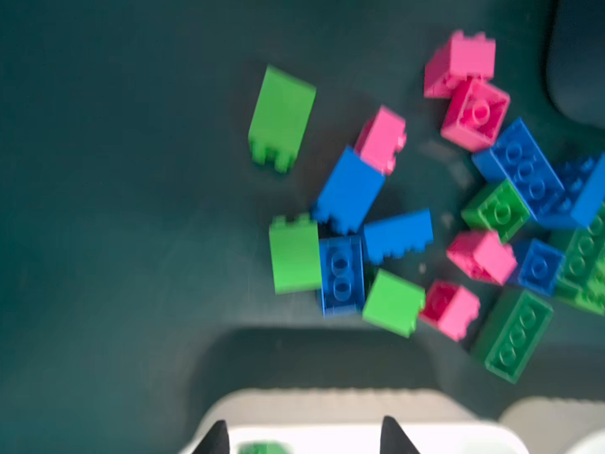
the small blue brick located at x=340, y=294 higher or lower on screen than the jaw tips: higher
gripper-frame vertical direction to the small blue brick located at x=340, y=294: down
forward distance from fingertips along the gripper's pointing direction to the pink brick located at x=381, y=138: 5.2 inches
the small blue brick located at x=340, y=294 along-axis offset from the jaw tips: 4.1 inches
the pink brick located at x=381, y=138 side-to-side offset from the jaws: right: 2.0 inches
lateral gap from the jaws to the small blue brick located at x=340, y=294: right: 1.1 inches
